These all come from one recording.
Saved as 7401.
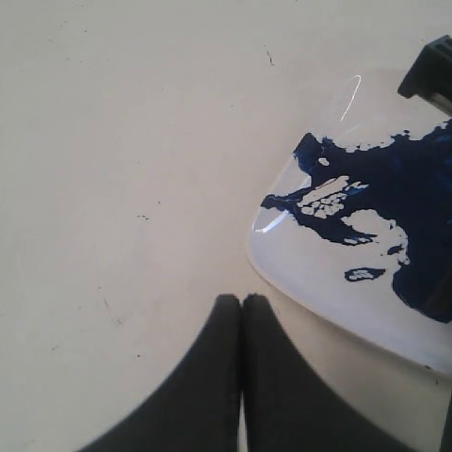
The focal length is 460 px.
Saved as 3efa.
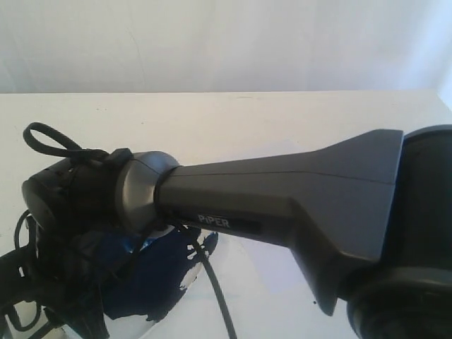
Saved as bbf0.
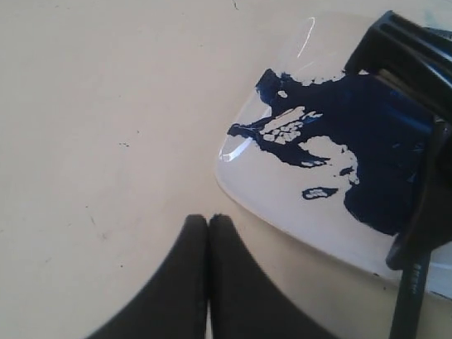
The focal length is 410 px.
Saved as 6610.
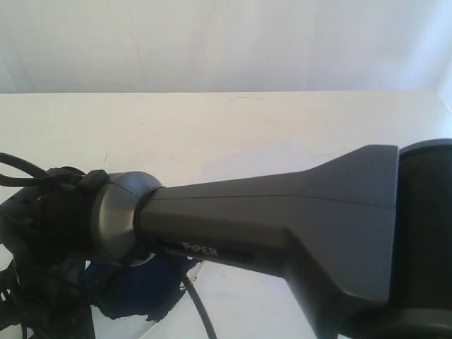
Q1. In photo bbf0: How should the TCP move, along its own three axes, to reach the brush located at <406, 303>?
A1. 10.6 centimetres to the right; 8.7 centimetres down; 7.2 centimetres forward

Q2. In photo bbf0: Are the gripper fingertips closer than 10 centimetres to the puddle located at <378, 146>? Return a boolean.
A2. false

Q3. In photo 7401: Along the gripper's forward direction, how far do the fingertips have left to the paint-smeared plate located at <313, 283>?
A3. 13.5 centimetres

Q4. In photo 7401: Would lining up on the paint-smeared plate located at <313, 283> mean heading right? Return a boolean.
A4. true

